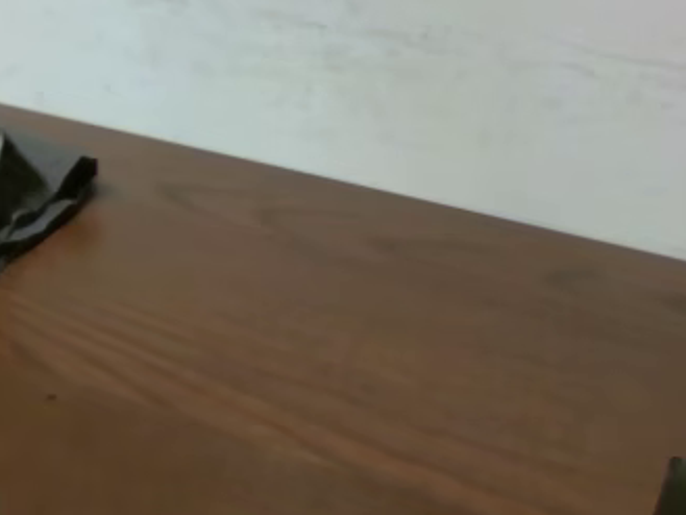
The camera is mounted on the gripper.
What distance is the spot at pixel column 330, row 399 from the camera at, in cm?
37.7 cm.
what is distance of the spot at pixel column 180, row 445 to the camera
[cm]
33.3 cm.
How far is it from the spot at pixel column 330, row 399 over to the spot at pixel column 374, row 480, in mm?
60 mm.
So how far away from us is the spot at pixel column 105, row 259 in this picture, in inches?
18.8 in.
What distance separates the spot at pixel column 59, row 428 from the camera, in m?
0.333 m.
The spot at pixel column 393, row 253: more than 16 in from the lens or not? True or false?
True.
